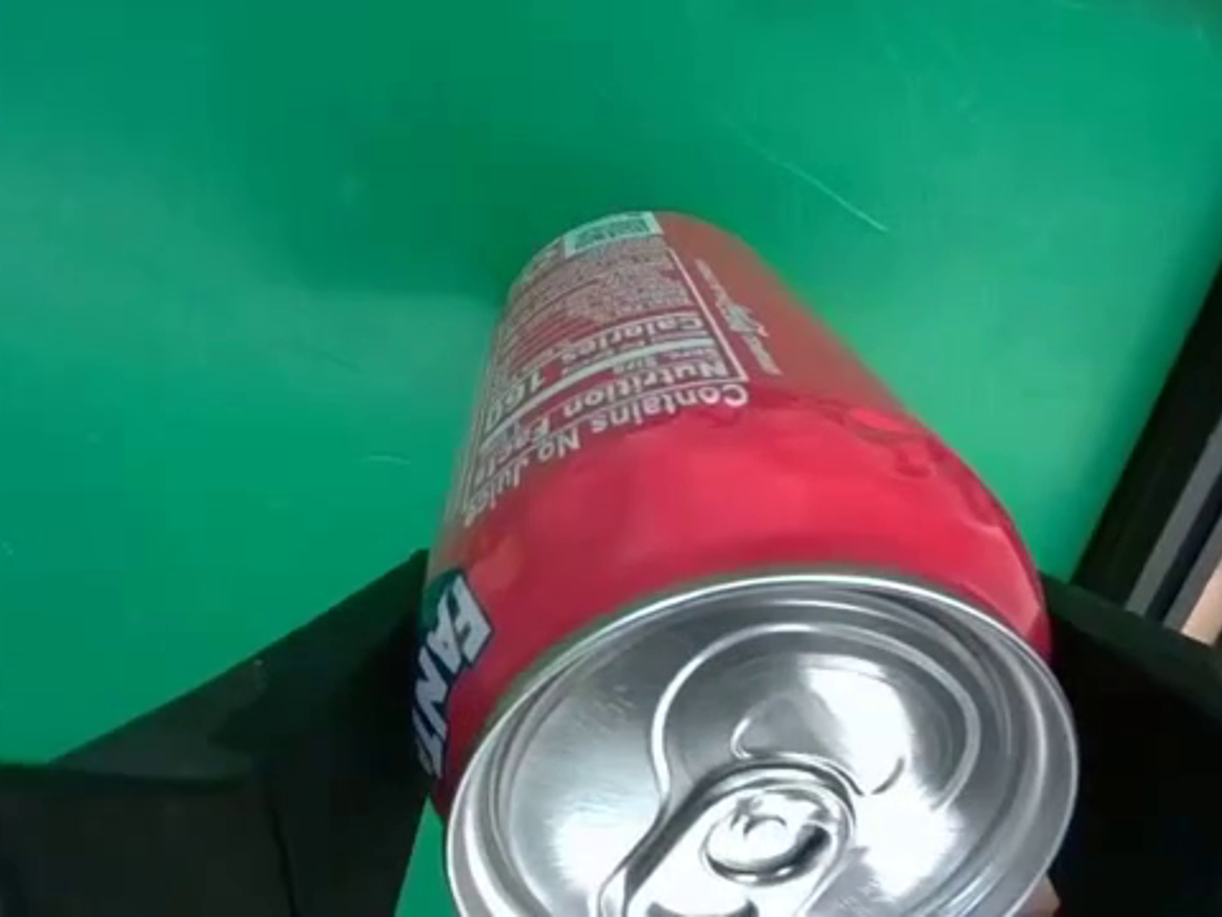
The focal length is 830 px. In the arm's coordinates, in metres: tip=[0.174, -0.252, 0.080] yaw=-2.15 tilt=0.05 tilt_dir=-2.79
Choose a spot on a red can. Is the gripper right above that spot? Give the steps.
Red can: pixel (747, 599)
Spot straight below the gripper: (727, 594)
Gap right in the image ≈ -0.005 m, after correcting for the viewing angle (in raw pixels, the point is right of the landing spot)
Gap up in the image ≈ 0.024 m
Image right, in the arm's axes = (cos(yaw), sin(yaw)) = (cos(-2.15), sin(-2.15)) = (-0.547, -0.837)
Image up, in the arm's axes = (-sin(yaw), cos(yaw)) = (0.837, -0.547)
Move = gap right * image right + gap up * image up = -0.005 * (-0.547, -0.837) + 0.024 * (0.837, -0.547) = (0.023, -0.009) m
New position = tip + move = (0.174, -0.252) + (0.023, -0.009) = (0.197, -0.261) m
Distance to move = sqrt(0.023^2 + (-0.009)^2) = 0.025 m
Lined up (within 0.02 m)? 0.025 >= 0.02, so no
